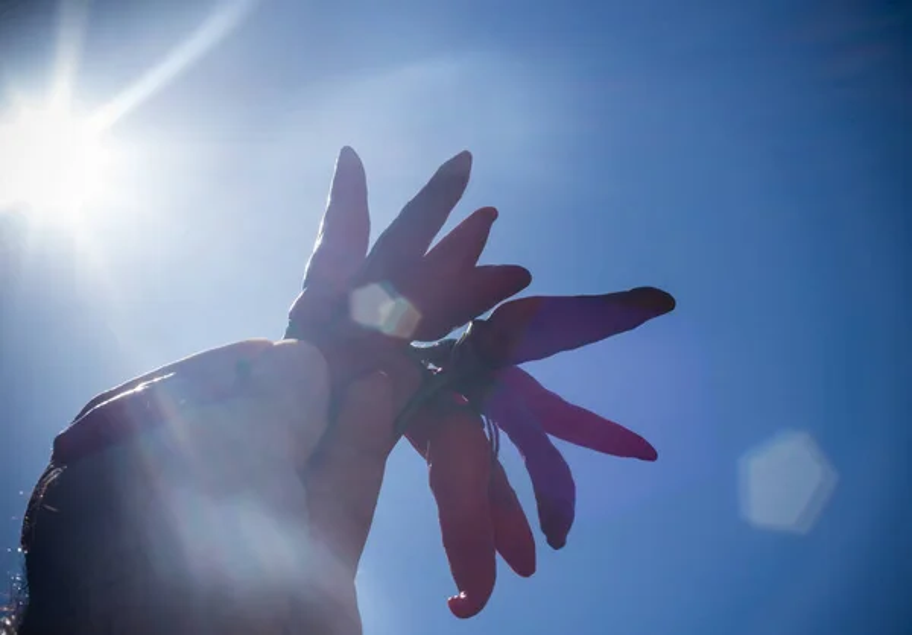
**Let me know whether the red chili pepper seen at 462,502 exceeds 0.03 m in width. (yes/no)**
No

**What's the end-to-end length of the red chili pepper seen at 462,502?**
Looks like 0.06 m.

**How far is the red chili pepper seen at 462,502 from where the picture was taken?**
The camera is 0.19 m from the red chili pepper seen at 462,502.

